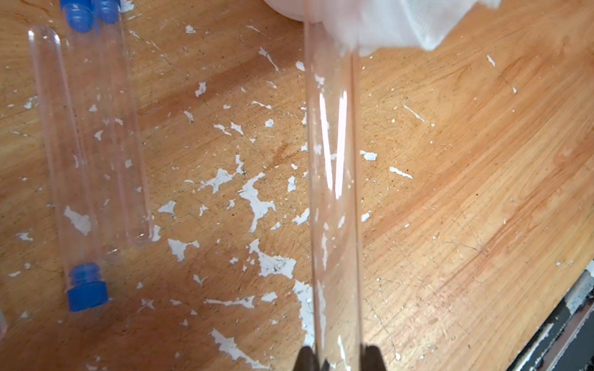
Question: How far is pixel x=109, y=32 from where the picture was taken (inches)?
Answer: 8.9in.

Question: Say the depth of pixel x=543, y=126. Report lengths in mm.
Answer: 251mm.

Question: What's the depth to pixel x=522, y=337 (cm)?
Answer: 19.8cm.

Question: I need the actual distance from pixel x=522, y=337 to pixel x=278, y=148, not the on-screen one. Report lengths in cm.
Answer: 21.7cm.

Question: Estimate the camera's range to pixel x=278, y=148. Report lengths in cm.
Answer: 21.8cm.

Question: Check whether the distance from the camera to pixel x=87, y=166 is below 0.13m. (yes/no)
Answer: No.

